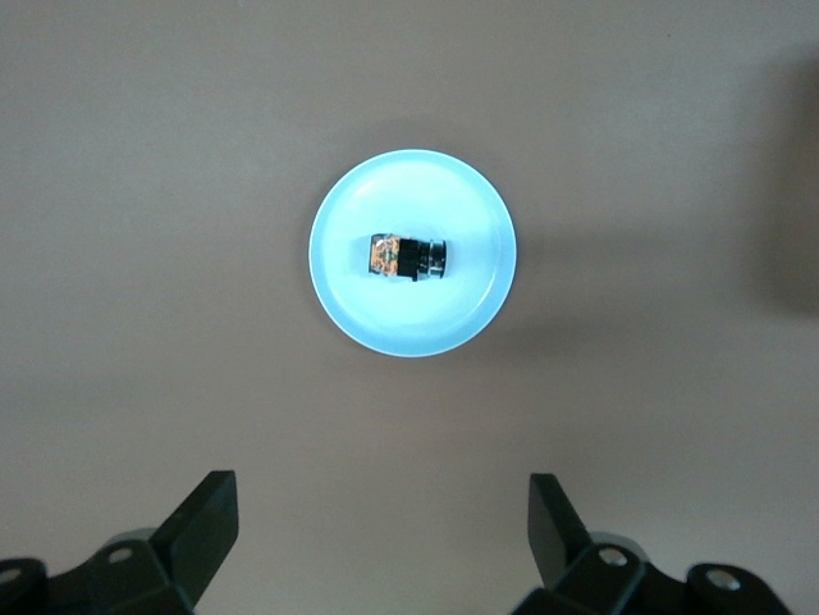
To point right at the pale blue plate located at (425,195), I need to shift 21 mm right and 142 mm up.
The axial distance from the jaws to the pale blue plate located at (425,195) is 296 mm.
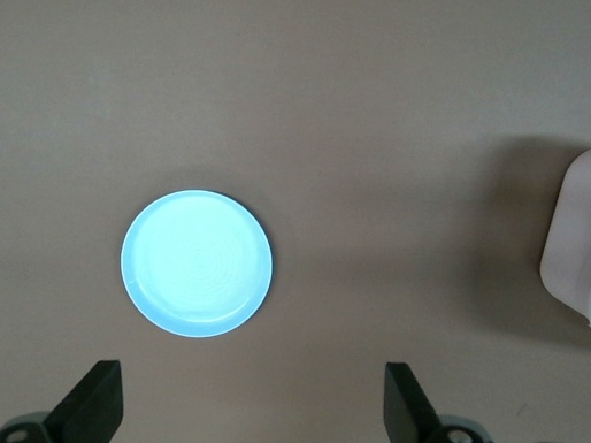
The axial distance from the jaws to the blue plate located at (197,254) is 395 mm.
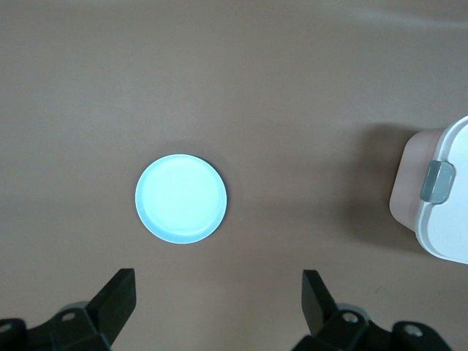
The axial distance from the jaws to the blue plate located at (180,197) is 423 mm.
